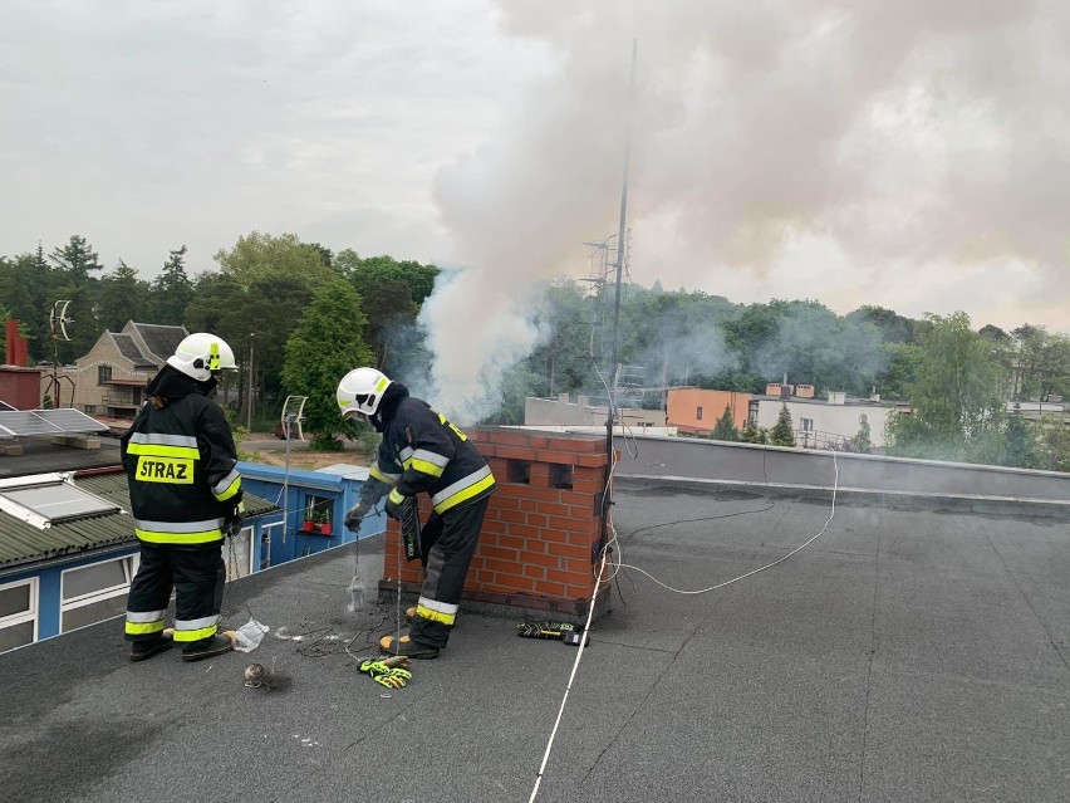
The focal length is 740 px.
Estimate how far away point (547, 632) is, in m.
4.410
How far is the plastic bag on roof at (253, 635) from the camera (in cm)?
427.3
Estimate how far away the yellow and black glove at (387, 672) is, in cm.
379.7
